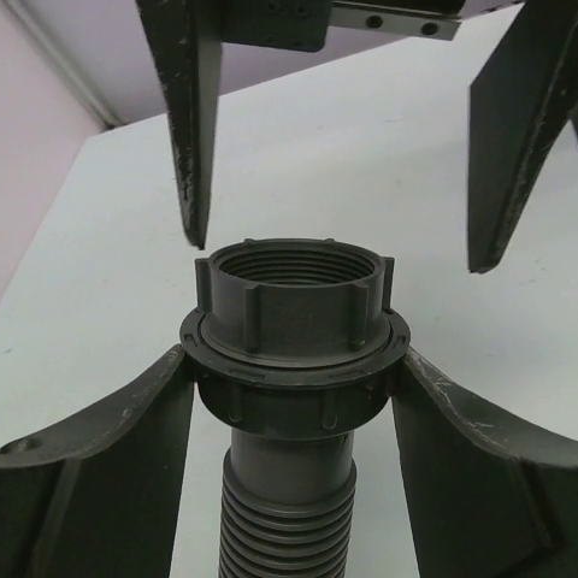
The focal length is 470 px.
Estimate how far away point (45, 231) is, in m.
0.682
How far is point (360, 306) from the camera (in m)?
0.126
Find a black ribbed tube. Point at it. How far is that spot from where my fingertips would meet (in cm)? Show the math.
Where the fingertips would meet: at (295, 348), depth: about 14.9 cm
Black ribbed tube: at (288, 490), depth: about 14.0 cm
Ahead = object depth - fingertip depth = 14.0 - 14.9 = -0.9 cm
Right of the fingertips: about -0.2 cm
Down from the fingertips: about 4.1 cm
Straight-line distance = sqrt(ahead^2 + right^2 + down^2) = sqrt((-0.9)^2 + (-0.2)^2 + 4.1^2) = 4.2 cm
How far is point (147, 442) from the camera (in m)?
0.098
